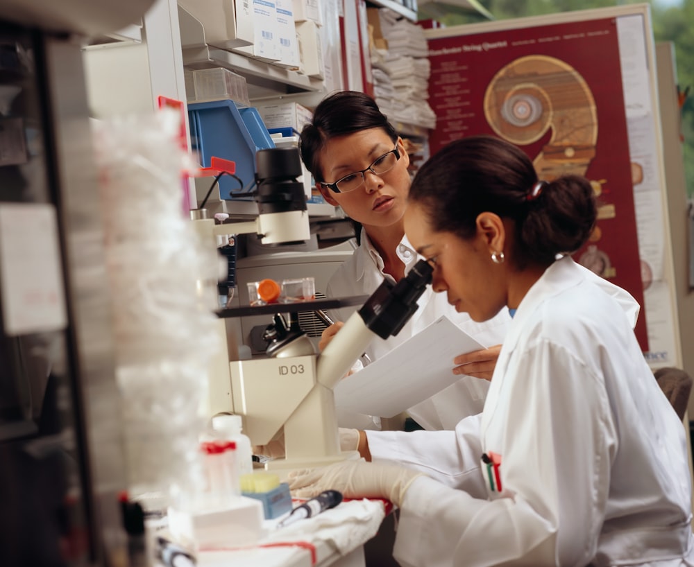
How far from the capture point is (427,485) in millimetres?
1540

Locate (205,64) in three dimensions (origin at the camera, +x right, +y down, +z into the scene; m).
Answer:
(-0.42, -0.65, 2.51)

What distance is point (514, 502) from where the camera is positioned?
1.41 metres

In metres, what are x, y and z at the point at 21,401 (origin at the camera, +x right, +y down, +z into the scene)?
(-0.52, 0.19, 1.35)

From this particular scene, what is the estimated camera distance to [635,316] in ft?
7.02

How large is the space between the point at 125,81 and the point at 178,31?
0.76 ft

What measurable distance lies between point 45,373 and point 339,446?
0.57m

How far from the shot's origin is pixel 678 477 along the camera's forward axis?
1.49 meters

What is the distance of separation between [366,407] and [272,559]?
0.85 meters

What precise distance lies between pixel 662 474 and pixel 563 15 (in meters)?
3.20

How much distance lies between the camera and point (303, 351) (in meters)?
1.65

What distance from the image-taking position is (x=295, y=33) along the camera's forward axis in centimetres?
285

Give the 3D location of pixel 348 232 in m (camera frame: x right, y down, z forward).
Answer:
(0.00, -0.22, 3.59)

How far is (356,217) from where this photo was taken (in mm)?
2570

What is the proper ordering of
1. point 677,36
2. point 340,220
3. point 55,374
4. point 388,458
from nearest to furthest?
1. point 55,374
2. point 388,458
3. point 340,220
4. point 677,36

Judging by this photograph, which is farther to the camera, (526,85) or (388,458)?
(526,85)

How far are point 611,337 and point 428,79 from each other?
121 inches

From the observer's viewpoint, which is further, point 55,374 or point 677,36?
point 677,36

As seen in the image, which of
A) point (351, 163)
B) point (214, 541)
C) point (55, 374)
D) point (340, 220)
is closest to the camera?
point (55, 374)

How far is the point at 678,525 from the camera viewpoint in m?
1.46

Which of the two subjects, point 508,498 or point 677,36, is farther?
point 677,36

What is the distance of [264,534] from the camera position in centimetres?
127

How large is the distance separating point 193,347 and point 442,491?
0.77m
